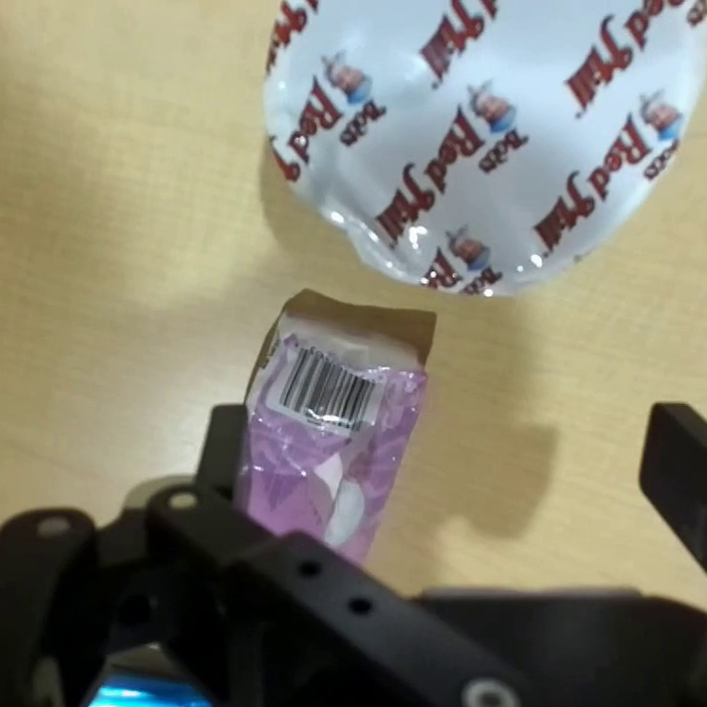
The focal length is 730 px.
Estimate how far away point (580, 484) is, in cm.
30.9
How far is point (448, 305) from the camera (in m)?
0.276
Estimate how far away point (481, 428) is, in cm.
29.9
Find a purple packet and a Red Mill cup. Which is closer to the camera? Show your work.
Purple packet: pixel (337, 382), depth ≈ 27.0 cm
Red Mill cup: pixel (475, 118), depth ≈ 16.6 cm
Compare the depths: 16.6 < 27.0
Closer to the camera: Red Mill cup
